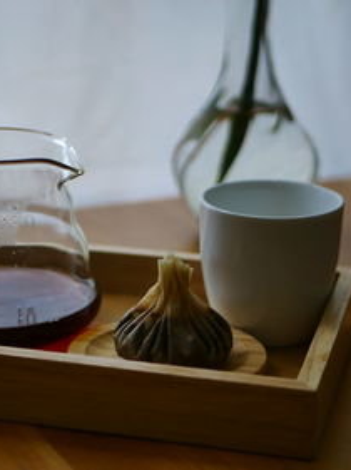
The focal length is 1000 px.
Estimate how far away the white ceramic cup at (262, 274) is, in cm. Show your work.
Edges: (271, 180), (271, 347)
Real size ≈ 11.8 cm
Size in pixels = 347 - 180 = 167 px
Distance = focal length · real size / size in pixels = 1000 · 11.8 / 167 = 70.7 cm
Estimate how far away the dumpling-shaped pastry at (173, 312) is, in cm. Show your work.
Edges: (113, 333), (232, 333)
Real size ≈ 7.9 cm
Size in pixels = 232 - 113 = 119 px
Distance = focal length · real size / size in pixels = 1000 · 7.9 / 119 = 66.4 cm
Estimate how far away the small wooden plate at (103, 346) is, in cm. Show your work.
Edges: (75, 337), (267, 358)
Real size ≈ 13.3 cm
Size in pixels = √((267 - 75)² + (358 - 337)²) = 193 px
Distance = focal length · real size / size in pixels = 1000 · 13.3 / 193 = 68.9 cm
